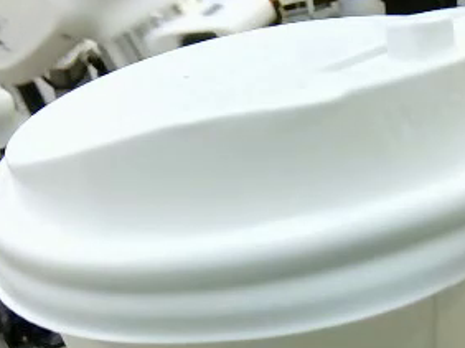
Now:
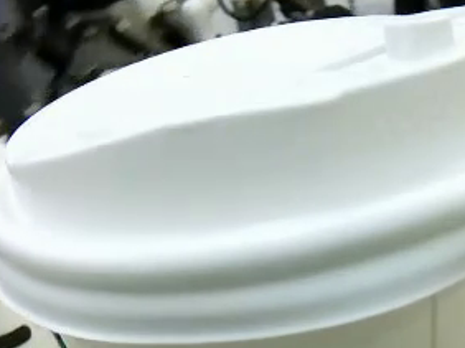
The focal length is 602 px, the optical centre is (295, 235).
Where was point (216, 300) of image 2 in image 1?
moved
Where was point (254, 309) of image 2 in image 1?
moved
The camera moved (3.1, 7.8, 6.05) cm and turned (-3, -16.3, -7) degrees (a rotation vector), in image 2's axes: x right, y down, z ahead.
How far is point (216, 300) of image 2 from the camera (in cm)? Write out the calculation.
Same point in image 1: it moved, so can't triangulate
Depth by eye ≈ 6.1 cm
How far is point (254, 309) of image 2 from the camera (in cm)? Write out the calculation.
Same point in image 1: it moved, so can't triangulate
Depth by eye ≈ 6.0 cm
